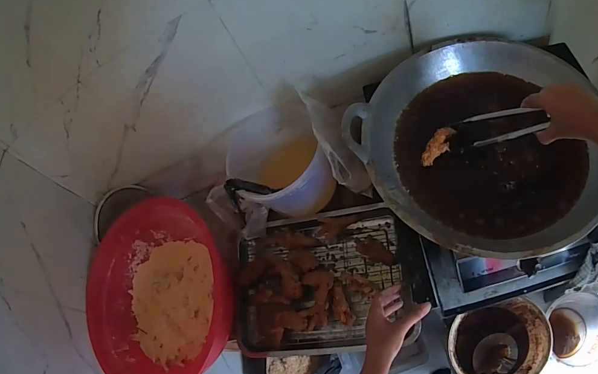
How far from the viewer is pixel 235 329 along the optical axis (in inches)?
30.17

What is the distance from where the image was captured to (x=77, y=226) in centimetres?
88.6

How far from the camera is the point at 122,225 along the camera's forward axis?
835 mm

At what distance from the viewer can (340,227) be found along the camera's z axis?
765mm

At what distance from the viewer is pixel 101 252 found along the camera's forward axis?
0.850 m

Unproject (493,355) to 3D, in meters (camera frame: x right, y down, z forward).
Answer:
(0.641, 0.582, 1.045)

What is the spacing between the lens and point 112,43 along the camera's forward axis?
55.0 cm

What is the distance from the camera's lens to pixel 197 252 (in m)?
0.910

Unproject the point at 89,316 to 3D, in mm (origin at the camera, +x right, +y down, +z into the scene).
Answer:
(-542, 291, 775)

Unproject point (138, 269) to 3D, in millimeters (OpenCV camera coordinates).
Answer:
(-441, 204, 912)

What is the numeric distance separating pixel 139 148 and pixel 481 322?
3.981 feet

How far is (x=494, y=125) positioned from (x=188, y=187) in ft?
2.443

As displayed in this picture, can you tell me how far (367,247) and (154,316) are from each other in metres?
0.598

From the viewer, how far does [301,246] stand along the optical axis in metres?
0.759

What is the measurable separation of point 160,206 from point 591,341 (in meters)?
1.442

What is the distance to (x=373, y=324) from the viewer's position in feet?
1.601
